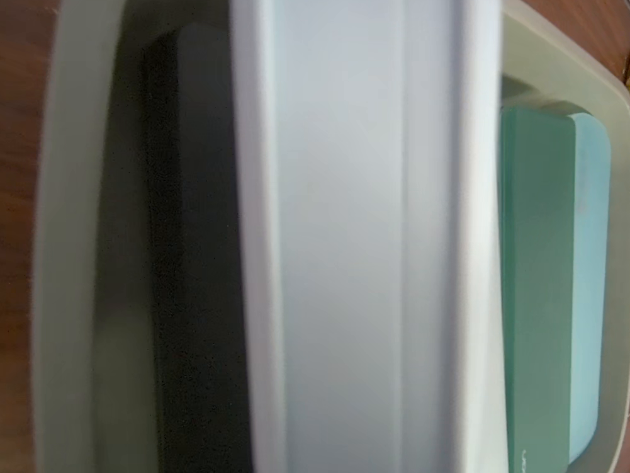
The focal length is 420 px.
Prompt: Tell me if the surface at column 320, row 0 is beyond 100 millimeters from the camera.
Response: No.

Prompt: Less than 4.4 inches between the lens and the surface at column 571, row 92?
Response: No.

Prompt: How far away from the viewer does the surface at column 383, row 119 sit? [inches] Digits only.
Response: 2.2

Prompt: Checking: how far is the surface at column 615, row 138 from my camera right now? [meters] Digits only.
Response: 0.262

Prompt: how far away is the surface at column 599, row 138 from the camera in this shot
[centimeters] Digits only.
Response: 25.5

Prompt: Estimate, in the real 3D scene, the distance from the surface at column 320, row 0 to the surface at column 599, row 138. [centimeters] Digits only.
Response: 27.4

